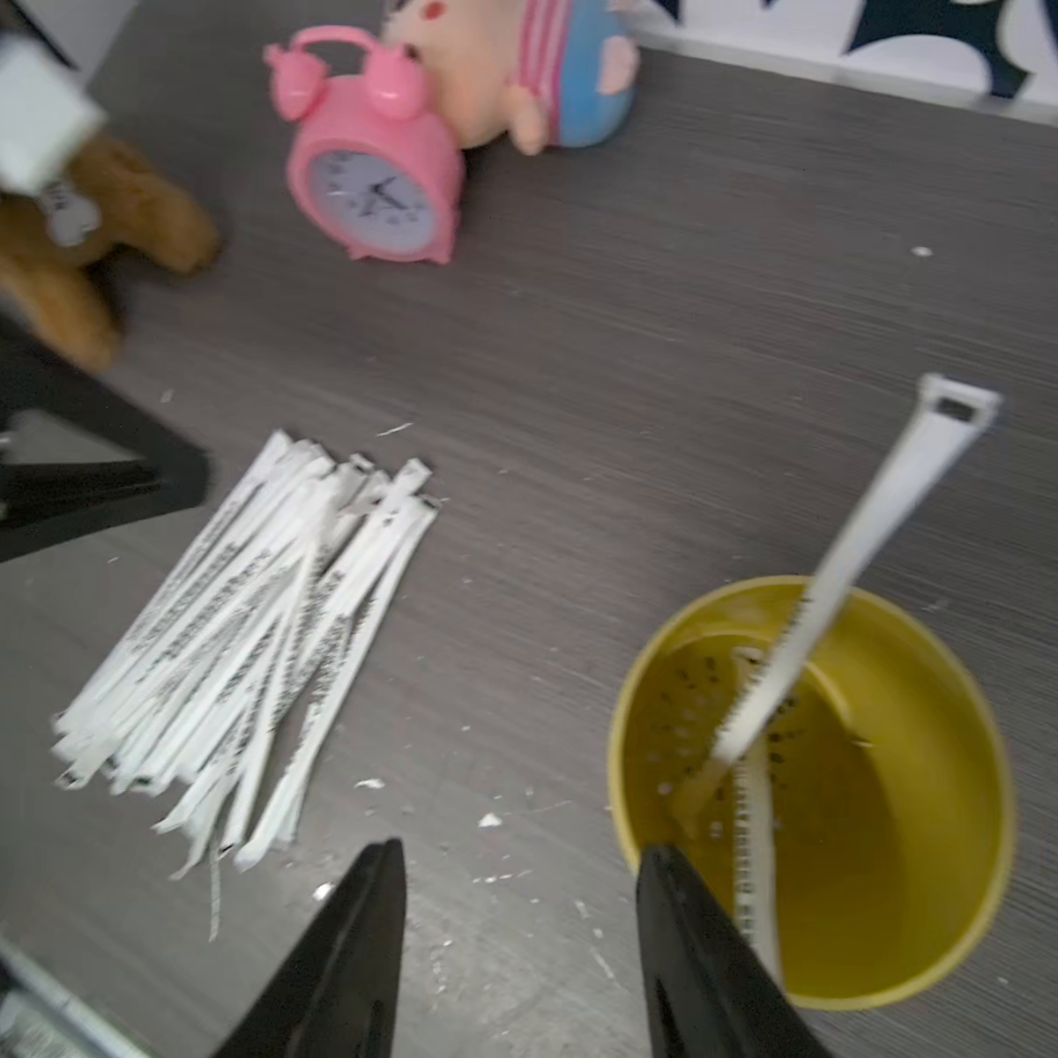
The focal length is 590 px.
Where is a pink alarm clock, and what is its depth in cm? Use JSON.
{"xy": [376, 160], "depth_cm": 35.9}
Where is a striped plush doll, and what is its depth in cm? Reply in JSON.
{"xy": [529, 63], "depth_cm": 36.9}
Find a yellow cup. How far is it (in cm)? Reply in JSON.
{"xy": [893, 787], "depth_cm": 23.2}
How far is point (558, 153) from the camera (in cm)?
43.7
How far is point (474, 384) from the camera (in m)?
0.404
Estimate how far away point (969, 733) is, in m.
0.187
